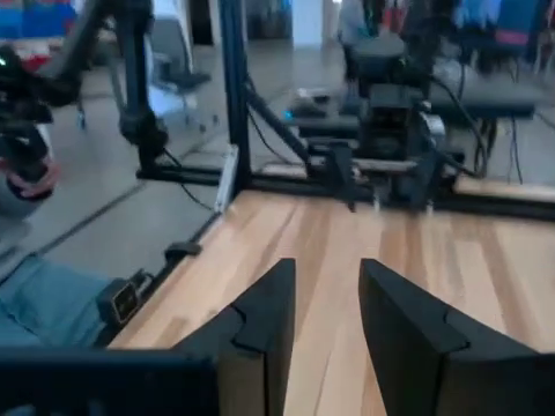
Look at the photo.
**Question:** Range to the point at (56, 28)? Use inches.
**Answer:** The depth is 109.4 inches.

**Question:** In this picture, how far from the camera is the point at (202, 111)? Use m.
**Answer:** About 3.612 meters.

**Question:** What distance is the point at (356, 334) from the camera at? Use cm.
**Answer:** Somewhere near 48.0 centimeters.

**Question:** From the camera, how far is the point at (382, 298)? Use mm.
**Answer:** Roughly 84 millimeters from the viewpoint.

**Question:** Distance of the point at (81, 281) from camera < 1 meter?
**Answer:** yep

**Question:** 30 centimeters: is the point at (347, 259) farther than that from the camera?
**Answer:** yep

